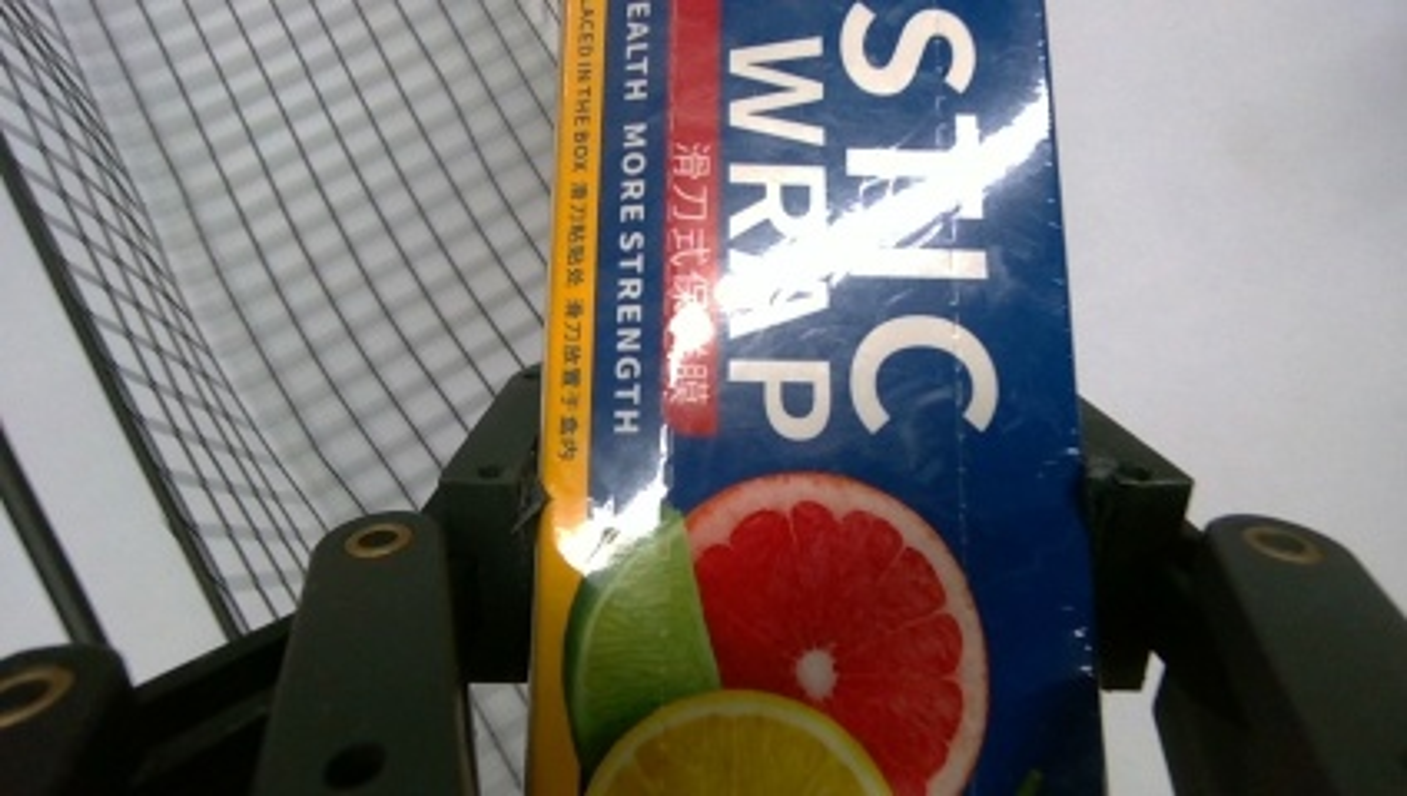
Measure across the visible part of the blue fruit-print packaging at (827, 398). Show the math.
Real size: about 5.6 cm
Endpoints: (545, 398), (1076, 398)
Size in the image = 1076 - 545 = 531 px
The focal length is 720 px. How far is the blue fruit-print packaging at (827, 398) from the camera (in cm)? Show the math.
Distance = focal length * real size / size in the image = 720 * 5.6 / 531 = 7.6 cm
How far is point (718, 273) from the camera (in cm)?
7.8
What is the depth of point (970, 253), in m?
0.078
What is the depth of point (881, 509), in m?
0.073
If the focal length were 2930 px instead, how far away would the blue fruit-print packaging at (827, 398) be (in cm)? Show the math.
Distance = focal length * real size / size in the image = 2930 * 5.6 / 531 = 30.9 cm
